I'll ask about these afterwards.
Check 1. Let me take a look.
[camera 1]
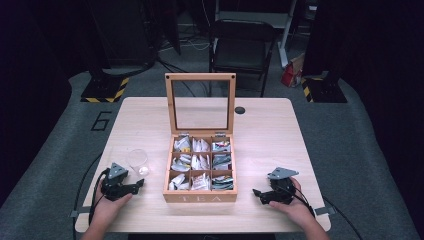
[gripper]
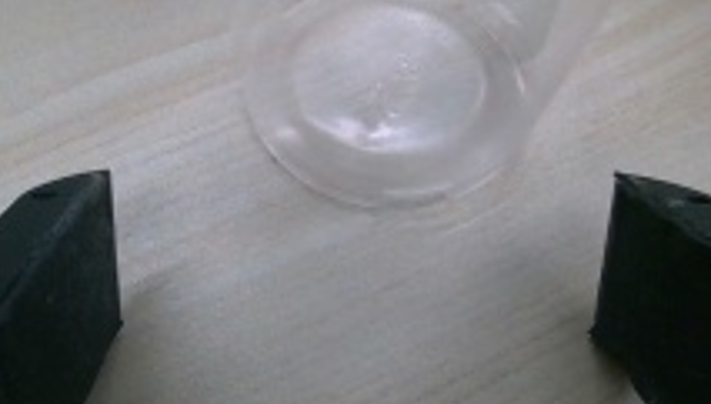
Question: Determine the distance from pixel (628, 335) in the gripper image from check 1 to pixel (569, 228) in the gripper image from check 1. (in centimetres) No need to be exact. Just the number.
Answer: 3

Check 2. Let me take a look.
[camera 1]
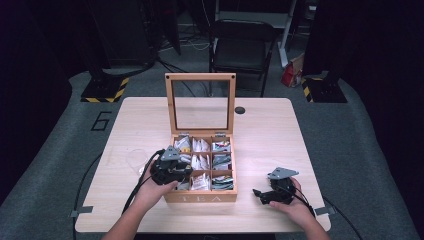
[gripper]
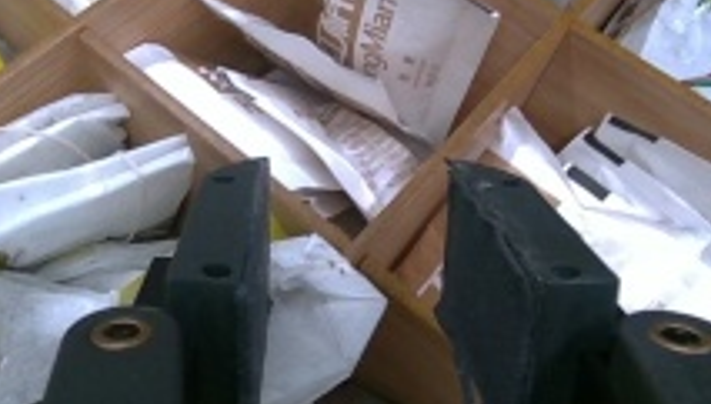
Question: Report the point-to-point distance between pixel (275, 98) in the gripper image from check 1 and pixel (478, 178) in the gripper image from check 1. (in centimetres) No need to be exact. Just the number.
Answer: 4

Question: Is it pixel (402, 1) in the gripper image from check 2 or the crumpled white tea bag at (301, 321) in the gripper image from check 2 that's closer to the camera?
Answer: crumpled white tea bag at (301, 321) in the gripper image from check 2

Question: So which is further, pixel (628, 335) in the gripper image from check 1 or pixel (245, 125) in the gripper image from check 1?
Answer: pixel (245, 125) in the gripper image from check 1

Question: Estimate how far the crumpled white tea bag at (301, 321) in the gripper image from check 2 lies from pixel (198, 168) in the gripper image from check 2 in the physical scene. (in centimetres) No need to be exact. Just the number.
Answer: 6

